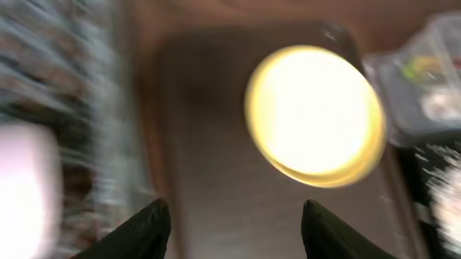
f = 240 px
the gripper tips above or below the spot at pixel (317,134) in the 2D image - Below
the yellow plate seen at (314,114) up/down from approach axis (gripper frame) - Down 5 cm
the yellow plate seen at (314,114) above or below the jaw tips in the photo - Above
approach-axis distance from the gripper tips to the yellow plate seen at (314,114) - 22 cm
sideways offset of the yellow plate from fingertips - Right 11 cm
